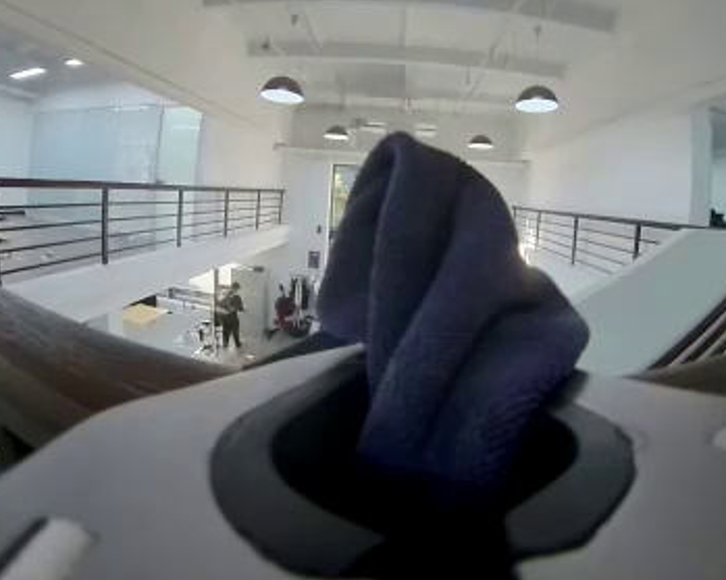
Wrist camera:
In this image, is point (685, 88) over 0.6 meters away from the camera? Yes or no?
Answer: yes
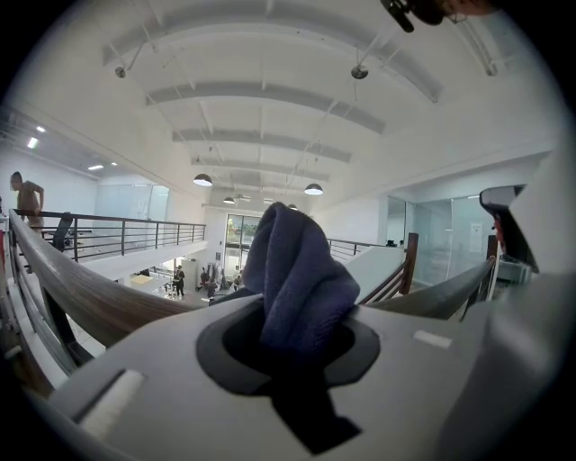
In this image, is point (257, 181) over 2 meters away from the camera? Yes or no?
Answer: yes
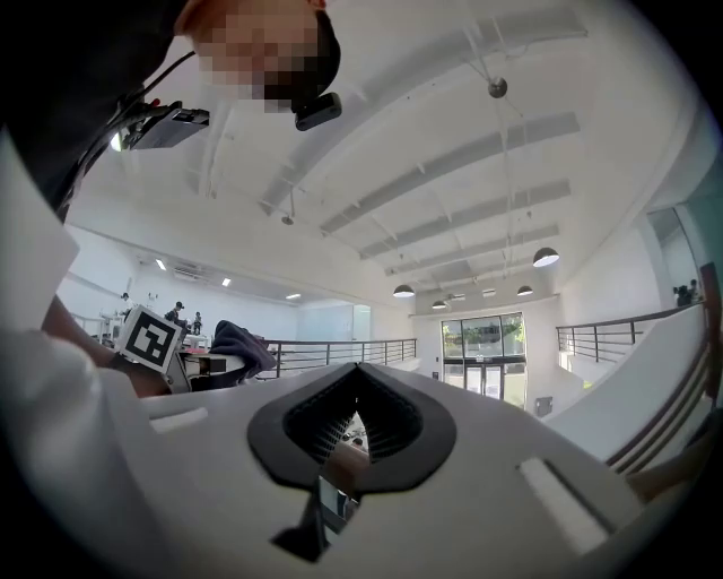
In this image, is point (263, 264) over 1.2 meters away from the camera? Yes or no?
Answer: yes
